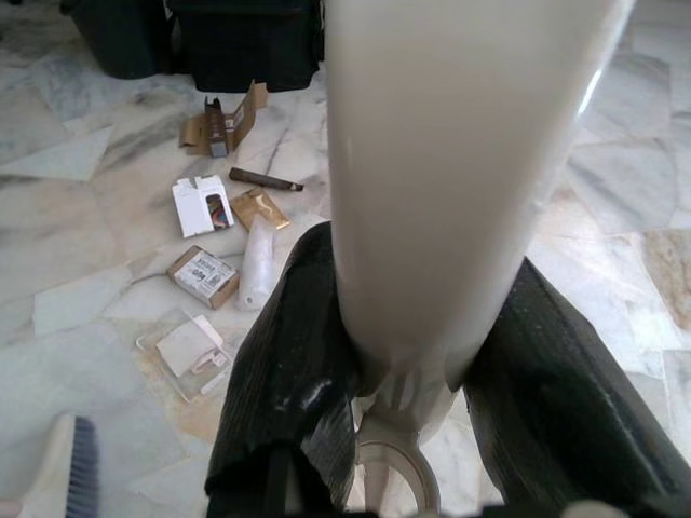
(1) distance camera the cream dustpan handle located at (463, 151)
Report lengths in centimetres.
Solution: 6.5 cm
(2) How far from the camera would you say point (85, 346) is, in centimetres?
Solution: 83.9 cm
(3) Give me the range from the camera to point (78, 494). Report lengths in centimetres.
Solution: 69.9 cm
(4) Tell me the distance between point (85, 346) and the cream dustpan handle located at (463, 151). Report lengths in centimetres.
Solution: 95.2 cm
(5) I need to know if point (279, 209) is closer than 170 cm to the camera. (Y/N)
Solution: Y
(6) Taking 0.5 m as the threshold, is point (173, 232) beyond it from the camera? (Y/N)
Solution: Y
